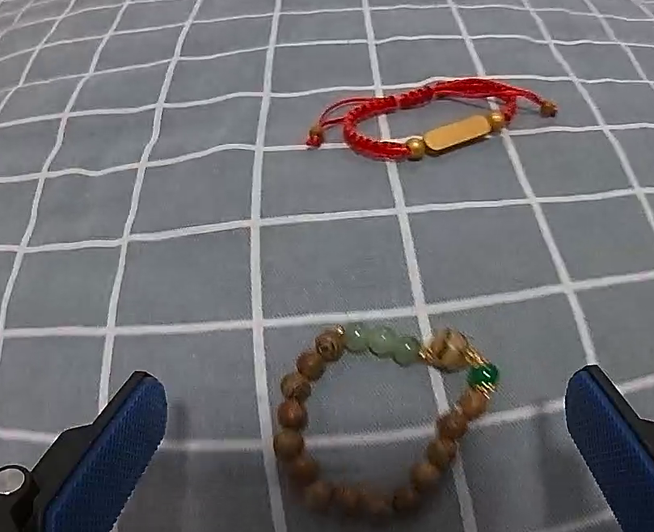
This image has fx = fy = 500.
- Find the real distance, not the image one, between the point at <158, 198> and the point at <330, 244>. Report lengths in mm. Answer in JSON.
- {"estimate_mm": 70}
- How far back from the lens is the point at <330, 244> in mm? Answer in JSON.
- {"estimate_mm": 165}
- Which of these two is further from the camera: the point at <272, 372>, the point at <158, 198>? Answer in JSON.
- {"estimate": "point at <158, 198>"}
- If you stretched a string from the point at <272, 372> straight to the point at <348, 176>, how long would it be in mm? Answer in JSON.
- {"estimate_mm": 78}
